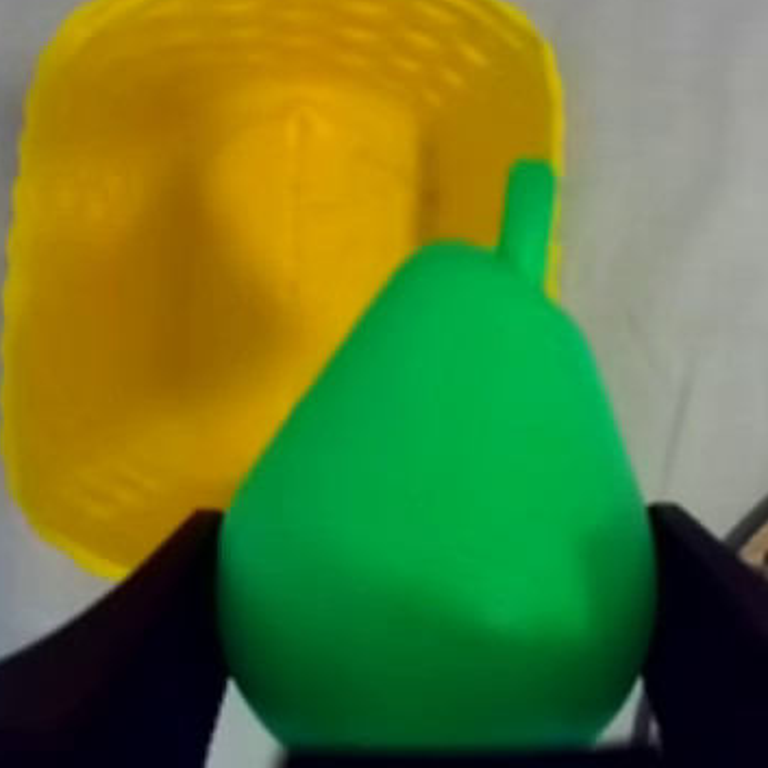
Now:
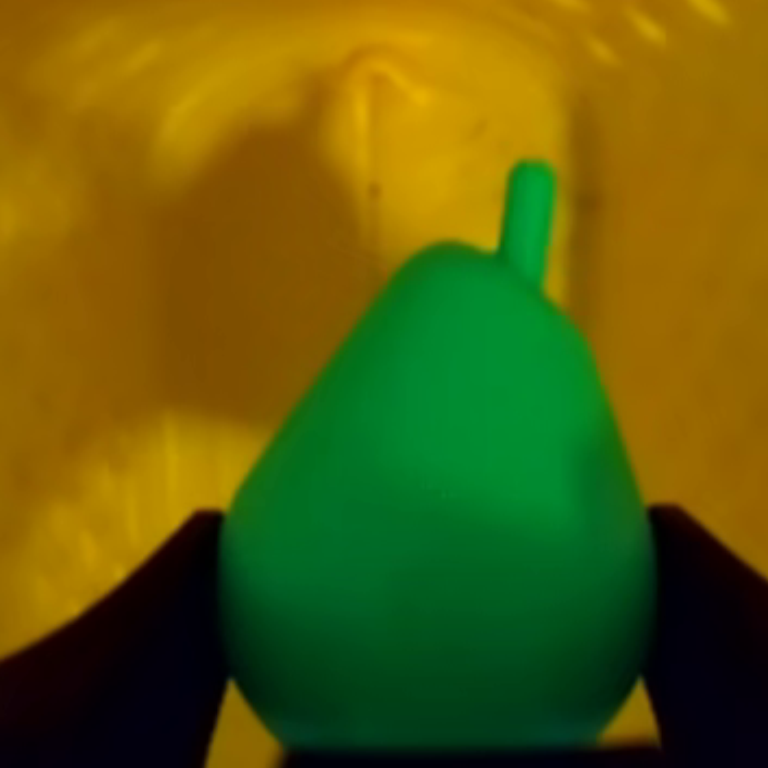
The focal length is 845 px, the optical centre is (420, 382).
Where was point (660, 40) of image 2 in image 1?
[460, 85]
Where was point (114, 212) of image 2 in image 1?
[141, 182]
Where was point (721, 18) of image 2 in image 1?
[479, 63]
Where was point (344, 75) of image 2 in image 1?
[282, 118]
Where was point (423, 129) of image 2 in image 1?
[329, 150]
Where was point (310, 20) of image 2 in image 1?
[265, 82]
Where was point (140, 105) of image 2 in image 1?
[163, 121]
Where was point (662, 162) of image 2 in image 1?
[463, 158]
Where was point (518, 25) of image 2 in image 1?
[385, 85]
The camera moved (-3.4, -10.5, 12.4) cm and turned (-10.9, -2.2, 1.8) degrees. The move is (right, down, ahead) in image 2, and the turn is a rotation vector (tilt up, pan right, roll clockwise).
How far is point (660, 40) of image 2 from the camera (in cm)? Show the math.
Same point in image 1: (460, 85)
Lens distortion: too large to triangulate
Depth: about 17.7 cm
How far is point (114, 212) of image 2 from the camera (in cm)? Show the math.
Same point in image 1: (141, 182)
Lens distortion: too large to triangulate
Depth: about 20.7 cm
